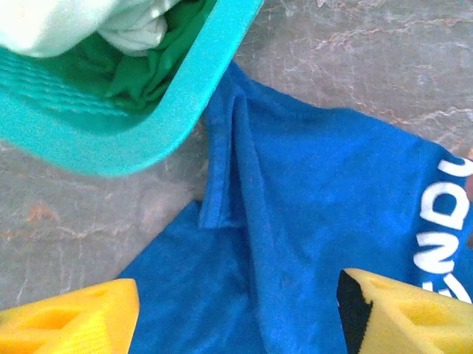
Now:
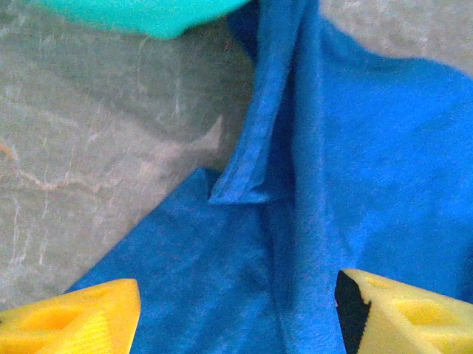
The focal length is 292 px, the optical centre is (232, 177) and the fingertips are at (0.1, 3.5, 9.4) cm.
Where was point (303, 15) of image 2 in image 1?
[233, 105]
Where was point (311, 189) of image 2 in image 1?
[258, 218]
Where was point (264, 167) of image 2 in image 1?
[229, 205]
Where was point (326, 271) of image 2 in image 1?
[275, 276]
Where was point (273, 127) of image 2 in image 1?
[229, 179]
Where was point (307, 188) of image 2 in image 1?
[254, 218]
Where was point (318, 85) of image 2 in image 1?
[252, 151]
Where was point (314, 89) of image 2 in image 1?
[248, 155]
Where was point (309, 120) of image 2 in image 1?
[248, 175]
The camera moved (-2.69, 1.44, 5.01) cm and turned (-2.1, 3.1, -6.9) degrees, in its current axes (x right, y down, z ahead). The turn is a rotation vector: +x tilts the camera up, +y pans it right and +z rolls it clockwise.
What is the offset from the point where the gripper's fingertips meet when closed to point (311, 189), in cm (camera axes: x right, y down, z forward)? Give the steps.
In image 1: (258, 218)
Lens distortion: small
With the camera's turn undone = (258, 218) rotated by (2.1, -3.1, 6.9) degrees = (238, 209)
Shift in x = 238 - 311 = -73 px
Pixels from centre = 238 - 232 = 6 px
Depth = (focal length × move right - pixels from centre × move ahead) / shift = (292 × (-2.69) - 6 × 5.01) / (-73) = (-785.48 - 30.06) / (-73) = -815.54 / (-73) = 11.2 cm
Right of the camera = (x - centre x) × depth / focal length = (311 - 232) × 11.2 / 292 = 3.0 cm
Down from the camera = (y - centre y) × depth / focal length = (189 - 177) × 11.2 / 292 = 0.5 cm
Offset = (right, down, depth) - fingertips = (3.0, 0.5, 11.2) - (0.1, 3.5, 9.4) = (2.9, -3.0, 1.8) cm
Would closing now pinch that exact spot? no
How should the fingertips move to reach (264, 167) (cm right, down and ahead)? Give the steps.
In image 1: (229, 205)
Lens distortion: small
With the camera's turn undone = (229, 205) rotated by (2.1, -3.1, 6.9) degrees = (211, 193)
Shift in x = 211 - 264 = -53 px
Pixels from centre = 211 - 232 = -21 px
Depth = (focal length × move right - pixels from centre × move ahead) / shift = (292 × (-2.69) - (-21) × 5.01) / (-53) = (-785.48 - (-105.21)) / (-53) = -680.27 / (-53) = 12.8 cm
Right of the camera = (x - centre x) × depth / focal length = (264 - 232) × 12.8 / 292 = 1.4 cm
Down from the camera = (y - centre y) × depth / focal length = (167 - 177) × 12.8 / 292 = -0.4 cm
Offset = (right, down, depth) - fingertips = (1.4, -0.4, 12.8) - (0.1, 3.5, 9.4) = (1.3, -3.9, 3.4) cm
Would closing now pinch that exact spot? no
